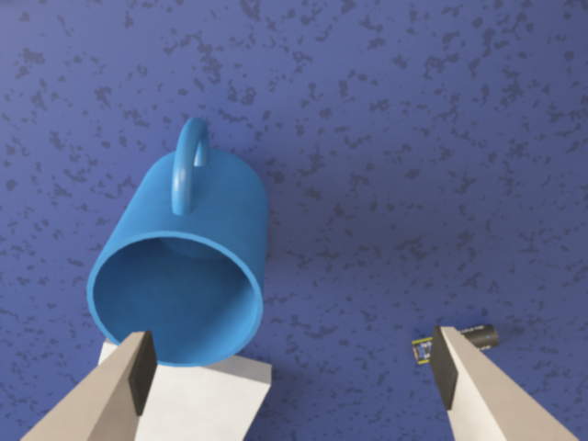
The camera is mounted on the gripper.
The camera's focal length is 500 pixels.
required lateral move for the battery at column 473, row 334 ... Right
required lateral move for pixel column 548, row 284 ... Right
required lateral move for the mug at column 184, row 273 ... Left
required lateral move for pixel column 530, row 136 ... Right
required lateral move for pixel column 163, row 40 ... Left
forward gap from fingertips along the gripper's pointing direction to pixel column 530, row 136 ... 0.213 metres
